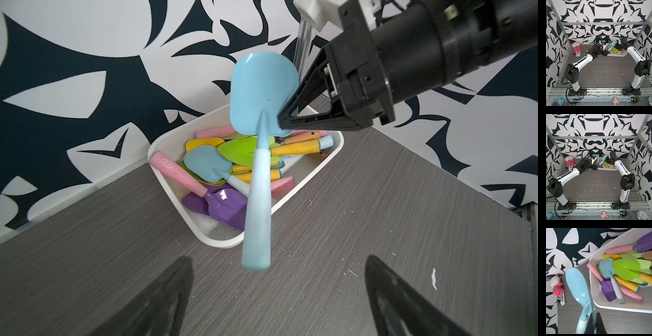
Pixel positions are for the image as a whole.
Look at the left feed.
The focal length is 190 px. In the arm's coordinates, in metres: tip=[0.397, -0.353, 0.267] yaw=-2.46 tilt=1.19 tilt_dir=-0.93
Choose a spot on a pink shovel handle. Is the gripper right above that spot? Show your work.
Pink shovel handle: pixel (177, 174)
Where the gripper would land: (256, 314)
Gap right in the picture ≈ -0.148 m
Gap up in the picture ≈ 0.169 m
Picture right, in the arm's axes = (cos(yaw), sin(yaw)) = (cos(-2.46), sin(-2.46)) = (-0.777, -0.630)
Picture up, in the arm's axes = (-sin(yaw), cos(yaw)) = (0.630, -0.777)
Move = gap right × picture right + gap up × picture up = -0.148 × (-0.777, -0.630) + 0.169 × (0.630, -0.777) = (0.221, -0.038) m
Target = tip + move = (0.397, -0.353) + (0.221, -0.038) = (0.618, -0.391) m
Length of the move = √(0.221² + (-0.038)²) = 0.224 m
Lined up (within 0.02 m)? 0.224 ≥ 0.02, so no
